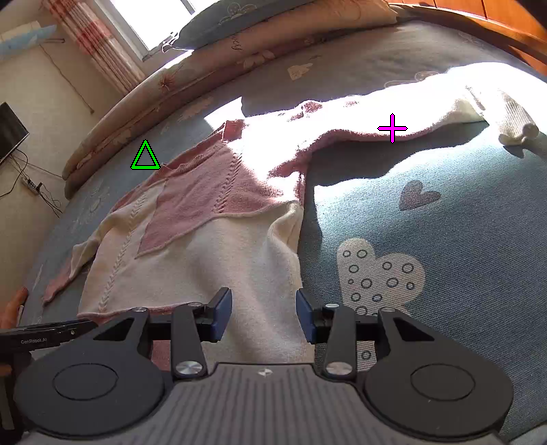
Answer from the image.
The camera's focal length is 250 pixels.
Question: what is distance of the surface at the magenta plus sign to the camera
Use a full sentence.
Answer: The depth of the surface at the magenta plus sign is 10.4 in.

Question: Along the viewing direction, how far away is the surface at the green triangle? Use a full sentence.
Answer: The distance between the lens and the surface at the green triangle is 29.0 in.

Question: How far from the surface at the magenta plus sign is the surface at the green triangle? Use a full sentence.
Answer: The distance separating the surface at the green triangle and the surface at the magenta plus sign is roughly 28.9 in.

